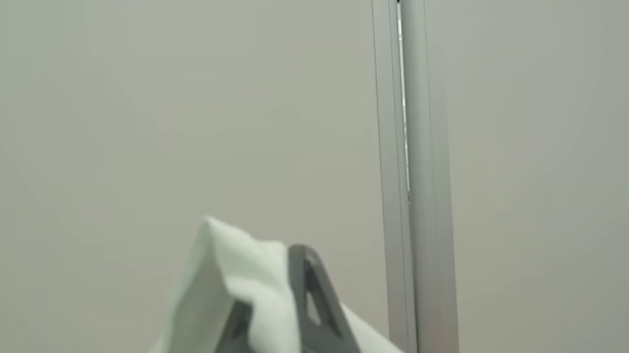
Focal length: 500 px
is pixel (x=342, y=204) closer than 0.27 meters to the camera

no

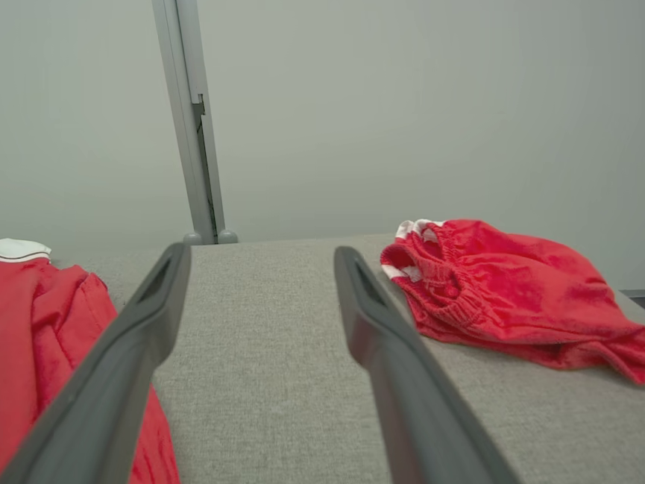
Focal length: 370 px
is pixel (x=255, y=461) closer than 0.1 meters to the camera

no

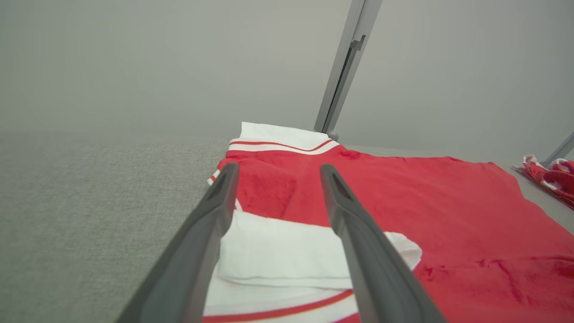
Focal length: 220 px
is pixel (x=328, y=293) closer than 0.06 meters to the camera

no

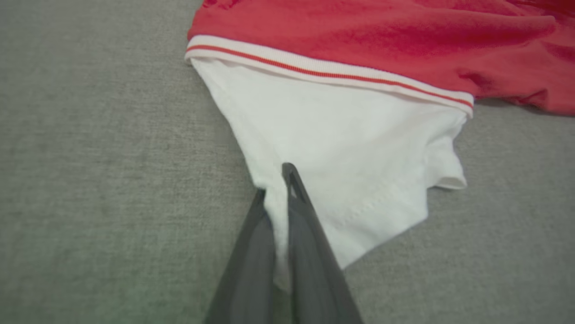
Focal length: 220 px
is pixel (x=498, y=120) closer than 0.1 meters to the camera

no

